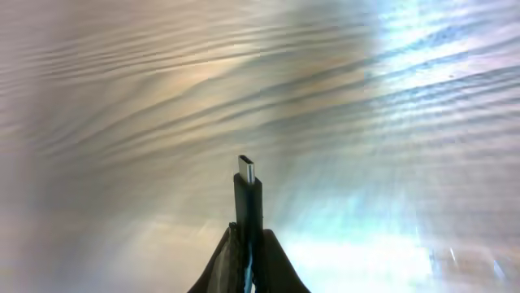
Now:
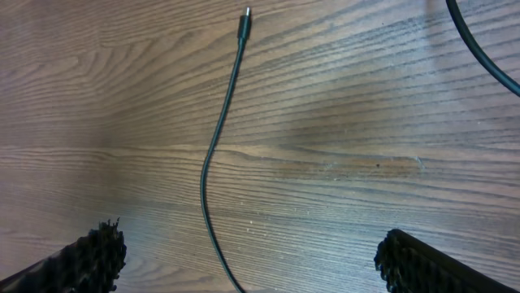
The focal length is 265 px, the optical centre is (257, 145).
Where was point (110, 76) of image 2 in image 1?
[46, 128]
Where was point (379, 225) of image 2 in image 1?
out of view
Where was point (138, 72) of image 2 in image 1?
[84, 125]
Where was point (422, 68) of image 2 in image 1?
[509, 143]
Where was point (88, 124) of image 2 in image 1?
[27, 187]
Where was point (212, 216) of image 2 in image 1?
out of view
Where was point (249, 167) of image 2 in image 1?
hidden
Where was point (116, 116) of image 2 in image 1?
[64, 179]
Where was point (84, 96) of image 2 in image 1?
[15, 151]
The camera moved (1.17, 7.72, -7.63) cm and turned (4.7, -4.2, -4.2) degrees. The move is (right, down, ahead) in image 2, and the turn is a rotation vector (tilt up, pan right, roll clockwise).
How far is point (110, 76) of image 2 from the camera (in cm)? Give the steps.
In image 1: (46, 128)
Lens distortion: small
Without the rotation = (46, 128) rotated by (-4.7, 4.2, 4.2) degrees = (78, 136)
Parallax in y = 136 - 76 = 60 px
Pixels from centre = 136 - 145 = -9 px
Depth = (focal length * move down - pixels from centre * move ahead) / parallax = (265 * 7.72 - (-9) * (-7.63)) / 60 = (2045.8 - 68.67) / 60 = 1977.13 / 60 = 33.0 cm
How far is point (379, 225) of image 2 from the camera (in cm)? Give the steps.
In image 1: out of view, so can't triangulate
Estimated depth ≈ 23.3 cm
